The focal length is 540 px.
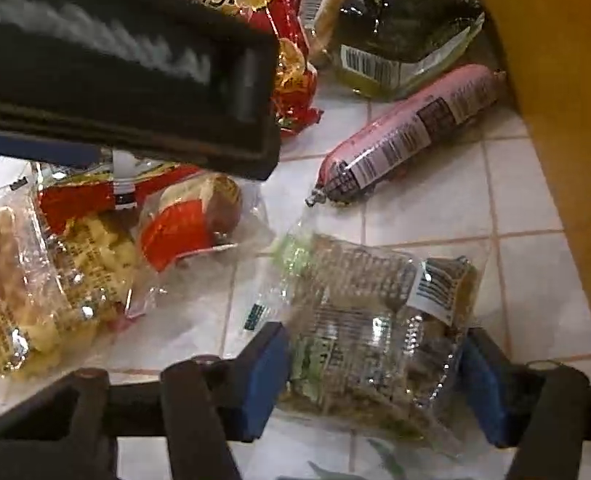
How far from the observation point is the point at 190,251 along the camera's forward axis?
0.182 metres

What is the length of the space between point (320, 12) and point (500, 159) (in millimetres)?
108

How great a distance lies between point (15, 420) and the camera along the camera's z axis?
0.247 ft

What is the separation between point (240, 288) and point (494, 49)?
6.23 inches

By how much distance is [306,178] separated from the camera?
0.226 m

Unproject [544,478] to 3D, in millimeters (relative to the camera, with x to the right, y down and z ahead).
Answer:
(30, 31, 59)

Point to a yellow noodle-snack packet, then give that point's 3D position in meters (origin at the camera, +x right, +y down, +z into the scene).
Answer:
[14, 295], at (-0.109, 0.022, 0.190)

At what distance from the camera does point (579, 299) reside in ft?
0.531

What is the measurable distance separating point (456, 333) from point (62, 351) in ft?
0.476

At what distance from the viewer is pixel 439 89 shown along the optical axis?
0.681ft

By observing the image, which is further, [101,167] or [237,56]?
[101,167]

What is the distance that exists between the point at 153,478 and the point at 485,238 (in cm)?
14.1

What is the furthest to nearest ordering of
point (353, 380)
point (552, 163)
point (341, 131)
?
point (341, 131)
point (552, 163)
point (353, 380)

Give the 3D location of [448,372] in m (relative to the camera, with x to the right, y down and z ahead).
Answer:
(0.037, 0.033, 0.128)

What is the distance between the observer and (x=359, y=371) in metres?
0.131

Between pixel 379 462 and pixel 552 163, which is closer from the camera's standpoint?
pixel 379 462

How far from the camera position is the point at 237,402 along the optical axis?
0.307 ft

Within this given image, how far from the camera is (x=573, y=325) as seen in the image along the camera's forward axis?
0.517 ft
